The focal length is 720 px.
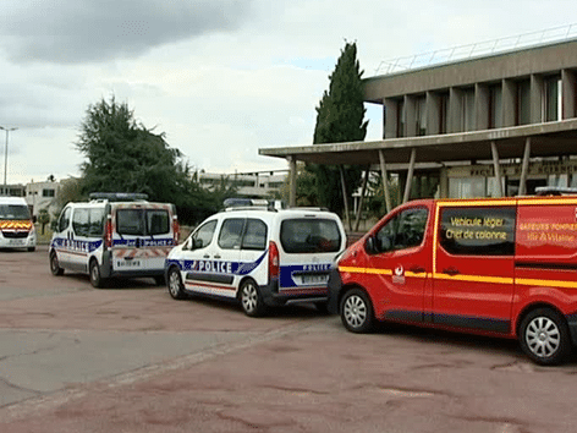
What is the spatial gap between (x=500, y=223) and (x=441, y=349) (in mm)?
1768

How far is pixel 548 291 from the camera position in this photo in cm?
805

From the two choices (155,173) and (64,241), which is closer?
(64,241)

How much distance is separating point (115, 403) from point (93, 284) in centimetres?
1050

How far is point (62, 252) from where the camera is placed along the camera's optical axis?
1839cm

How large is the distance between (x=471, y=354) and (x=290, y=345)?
7.49 feet

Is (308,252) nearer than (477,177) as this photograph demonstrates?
Yes

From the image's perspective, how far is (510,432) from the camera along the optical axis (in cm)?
552

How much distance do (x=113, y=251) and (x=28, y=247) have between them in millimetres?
16919

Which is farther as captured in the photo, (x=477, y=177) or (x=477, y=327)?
(x=477, y=177)

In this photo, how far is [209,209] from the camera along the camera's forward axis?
42475 mm

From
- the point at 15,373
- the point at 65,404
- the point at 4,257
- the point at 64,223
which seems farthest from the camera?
the point at 4,257

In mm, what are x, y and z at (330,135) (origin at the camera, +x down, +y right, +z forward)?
(-4065, 2110, 35864)

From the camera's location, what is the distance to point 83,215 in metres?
16.9

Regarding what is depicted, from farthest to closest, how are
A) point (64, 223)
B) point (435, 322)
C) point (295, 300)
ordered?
point (64, 223), point (295, 300), point (435, 322)

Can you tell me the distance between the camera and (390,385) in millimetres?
7048

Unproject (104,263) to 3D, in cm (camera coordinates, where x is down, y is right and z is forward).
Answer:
(103, -404, 1581)

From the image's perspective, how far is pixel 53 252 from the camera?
19194 mm

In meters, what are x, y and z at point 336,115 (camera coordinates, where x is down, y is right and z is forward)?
(-5.01, 2.40, 35.61)

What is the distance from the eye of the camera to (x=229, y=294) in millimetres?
12417

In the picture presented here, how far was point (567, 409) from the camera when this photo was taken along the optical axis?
6.21 meters

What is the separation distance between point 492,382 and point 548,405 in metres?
0.95

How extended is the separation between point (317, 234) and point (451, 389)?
17.5 ft
